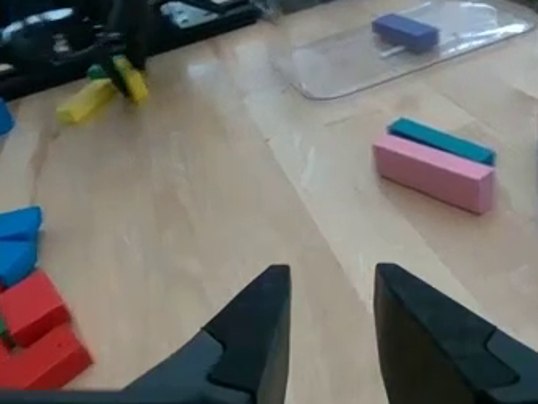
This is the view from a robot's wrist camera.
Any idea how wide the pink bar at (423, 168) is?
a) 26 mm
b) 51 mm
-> a
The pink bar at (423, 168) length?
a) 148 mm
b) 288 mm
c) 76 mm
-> c
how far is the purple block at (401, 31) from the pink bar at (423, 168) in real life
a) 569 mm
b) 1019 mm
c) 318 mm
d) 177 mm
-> d
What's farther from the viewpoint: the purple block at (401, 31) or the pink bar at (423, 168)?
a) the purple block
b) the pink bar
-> a
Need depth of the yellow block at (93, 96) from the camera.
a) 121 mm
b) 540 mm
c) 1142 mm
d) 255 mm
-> b
